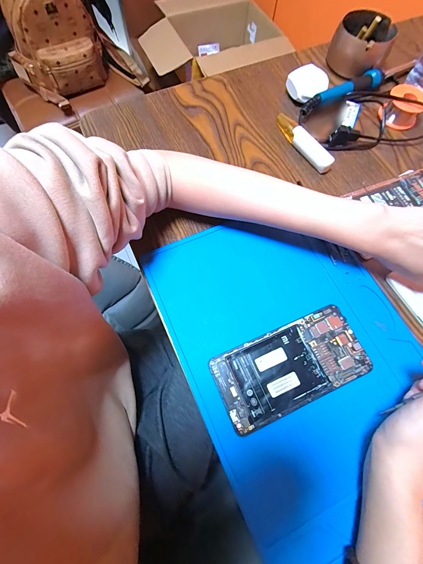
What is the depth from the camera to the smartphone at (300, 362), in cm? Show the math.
Opposite edges: (222, 400), (356, 337)
Real span across the line of sight ≈ 14.5 cm
Span in the image = √((356 − 222)² + (400 − 337)²) = 148 px
Focal length ≈ 260 px
Distance from the camera = focal length × real span / span in the image = 260 × 14.5 / 148 = 25.5 cm
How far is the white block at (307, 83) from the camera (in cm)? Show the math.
Opposite edges: (288, 95), (325, 72)
Real span across the line of sight ≈ 6.4 cm
Span in the image = √((325 − 288)² + (95 − 72)²) = 44 px
Distance from the camera = focal length × real span / span in the image = 260 × 6.4 / 44 = 37.8 cm
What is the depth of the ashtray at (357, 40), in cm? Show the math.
Opposite edges: (375, 10), (346, 79)
Real span across the line of sight ≈ 11.5 cm
Span in the image = √((375 − 346)² + (79 − 10)²) = 75 px
Distance from the camera = focal length × real span / span in the image = 260 × 11.5 / 75 = 39.9 cm
